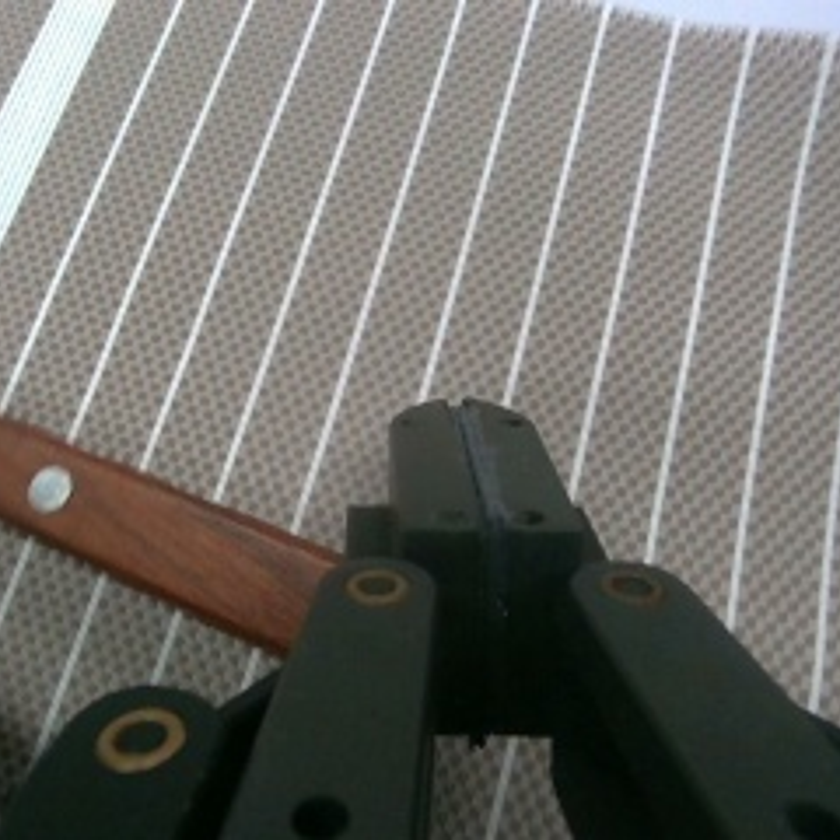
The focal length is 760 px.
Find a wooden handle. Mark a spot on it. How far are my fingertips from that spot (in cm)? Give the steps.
Where the fingertips would meet: pixel (443, 463), depth ≈ 11.2 cm
Wooden handle: pixel (201, 554), depth ≈ 10.0 cm
Forward = object depth − fingertip depth = 10.0 − 11.2 = -1.2 cm
Right of the fingertips ≈ -3.3 cm
Down from the fingertips ≈ 1.1 cm
Straight-line distance = √(forward² + right² + down²) = √((-1.2)² + (-3.3)² + 1.1²) = 3.7 cm
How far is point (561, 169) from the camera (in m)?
0.128
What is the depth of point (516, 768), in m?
0.104
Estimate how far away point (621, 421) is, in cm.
11.6
